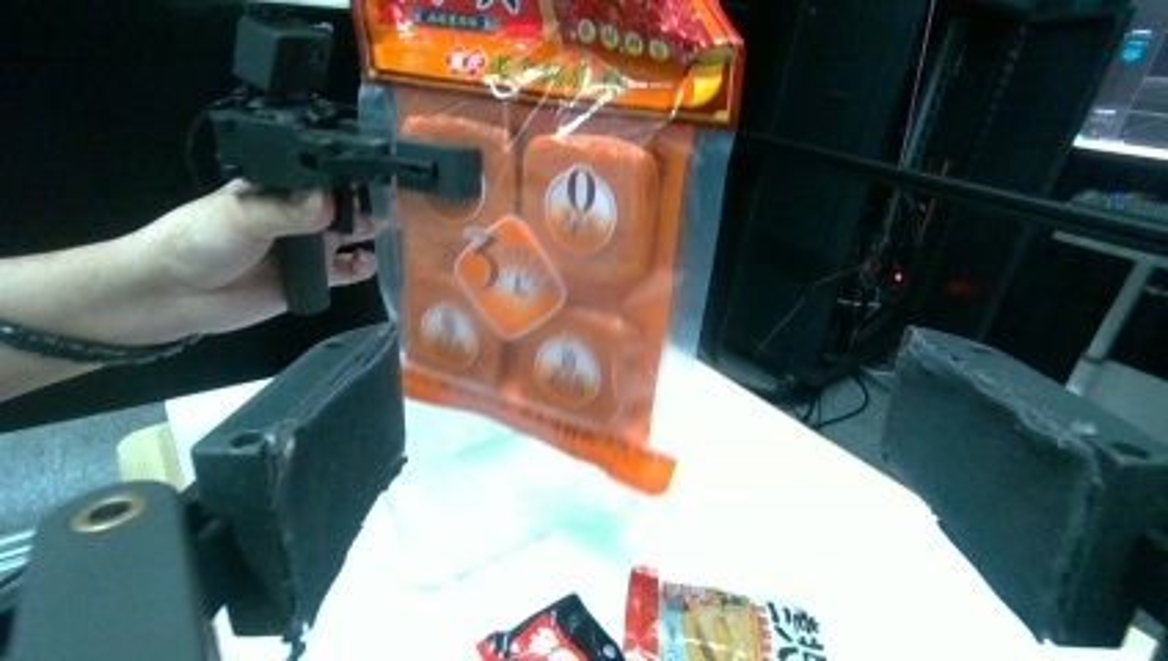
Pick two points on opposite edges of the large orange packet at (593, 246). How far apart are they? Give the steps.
Physical span ≈ 16.5 cm
Edges: (381, 246), (712, 246)
Apparent span = 712 − 381 = 331 px
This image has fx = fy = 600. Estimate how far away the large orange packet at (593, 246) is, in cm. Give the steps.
Depth = focal length × physical span / apparent span = 600 × 16.5 / 331 = 29.9 cm
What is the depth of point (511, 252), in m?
0.28
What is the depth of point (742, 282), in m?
1.71
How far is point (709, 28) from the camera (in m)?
0.24
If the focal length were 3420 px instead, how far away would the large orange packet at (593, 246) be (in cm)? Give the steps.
Depth = focal length × physical span / apparent span = 3420 × 16.5 / 331 = 170.5 cm
